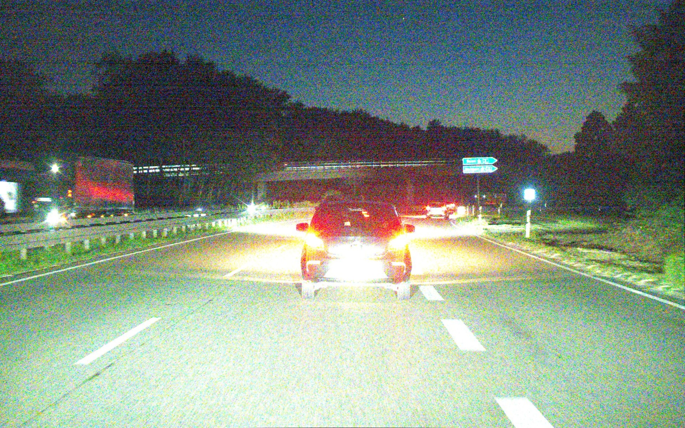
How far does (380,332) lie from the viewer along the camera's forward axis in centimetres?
1385

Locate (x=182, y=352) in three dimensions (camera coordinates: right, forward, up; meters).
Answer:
(-1.54, 11.95, -1.39)

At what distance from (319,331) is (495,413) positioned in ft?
17.7

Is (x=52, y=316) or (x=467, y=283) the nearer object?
(x=52, y=316)

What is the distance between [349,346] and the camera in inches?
494

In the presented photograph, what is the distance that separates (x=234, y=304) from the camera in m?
17.2

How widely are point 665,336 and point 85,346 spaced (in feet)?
20.9

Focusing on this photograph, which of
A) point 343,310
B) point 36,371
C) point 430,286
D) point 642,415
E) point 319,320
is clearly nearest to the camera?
point 642,415

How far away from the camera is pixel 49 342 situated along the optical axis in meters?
12.6

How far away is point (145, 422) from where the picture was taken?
27.3 ft

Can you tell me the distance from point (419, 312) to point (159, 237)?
2332 centimetres

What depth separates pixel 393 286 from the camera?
16.7 m

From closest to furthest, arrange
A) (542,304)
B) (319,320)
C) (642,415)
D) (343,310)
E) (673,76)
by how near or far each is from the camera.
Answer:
1. (642,415)
2. (319,320)
3. (343,310)
4. (542,304)
5. (673,76)

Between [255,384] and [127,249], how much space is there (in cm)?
2283

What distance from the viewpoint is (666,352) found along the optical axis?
1239 centimetres

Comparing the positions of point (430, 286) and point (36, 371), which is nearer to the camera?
point (36, 371)

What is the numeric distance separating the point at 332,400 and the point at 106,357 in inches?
120

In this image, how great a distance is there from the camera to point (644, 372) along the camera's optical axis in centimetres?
1091

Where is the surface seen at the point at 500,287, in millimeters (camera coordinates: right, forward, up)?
(2765, 21052, -1332)

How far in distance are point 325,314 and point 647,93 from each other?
1584 cm

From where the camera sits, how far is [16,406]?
8855 mm

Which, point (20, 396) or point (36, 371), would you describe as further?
point (36, 371)

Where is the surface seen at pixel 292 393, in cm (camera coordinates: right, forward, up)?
(-37, 956, -143)
